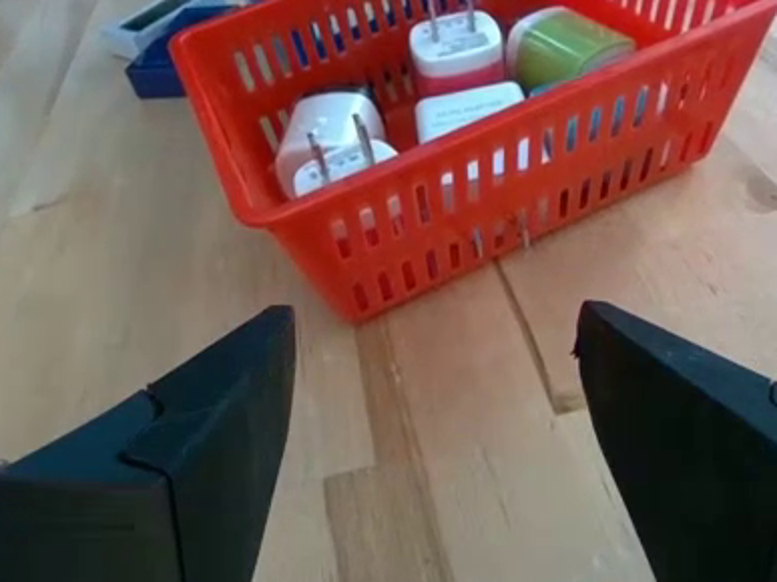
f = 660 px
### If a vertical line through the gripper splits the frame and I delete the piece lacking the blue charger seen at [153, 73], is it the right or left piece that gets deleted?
Right

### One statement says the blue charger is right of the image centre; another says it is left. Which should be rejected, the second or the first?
The first

